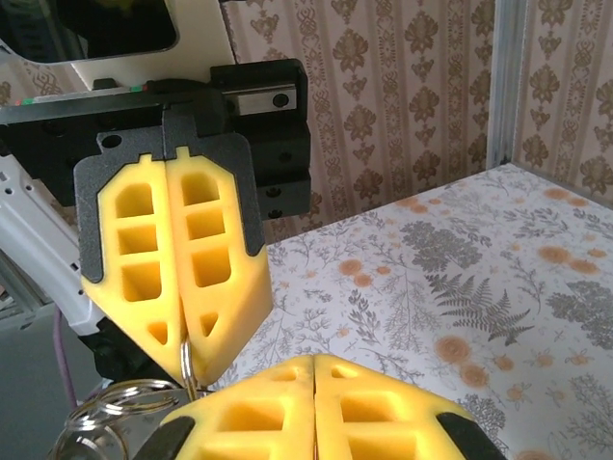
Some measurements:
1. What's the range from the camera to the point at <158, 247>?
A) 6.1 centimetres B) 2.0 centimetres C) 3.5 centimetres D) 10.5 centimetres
D) 10.5 centimetres
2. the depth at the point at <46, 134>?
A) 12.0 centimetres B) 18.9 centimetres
A) 12.0 centimetres
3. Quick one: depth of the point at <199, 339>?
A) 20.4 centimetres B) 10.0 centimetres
B) 10.0 centimetres
